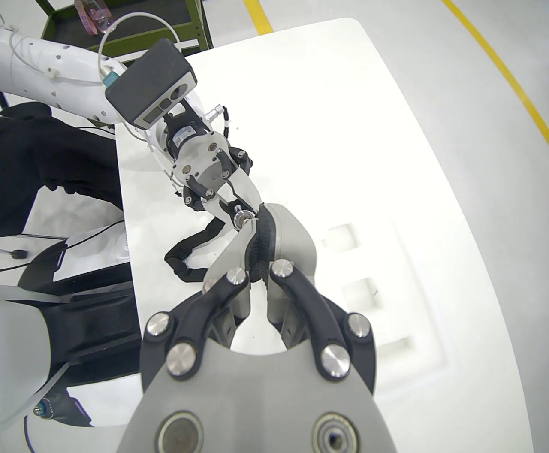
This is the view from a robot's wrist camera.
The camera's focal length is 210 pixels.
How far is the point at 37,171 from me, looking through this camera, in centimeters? around 44.2 centimeters
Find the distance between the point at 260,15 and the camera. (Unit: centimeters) around 137.9 centimeters
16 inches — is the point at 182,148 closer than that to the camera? yes
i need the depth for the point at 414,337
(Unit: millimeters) around 279 millimeters
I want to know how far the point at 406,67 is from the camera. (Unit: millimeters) around 1167 millimeters
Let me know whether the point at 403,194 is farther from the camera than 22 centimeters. yes
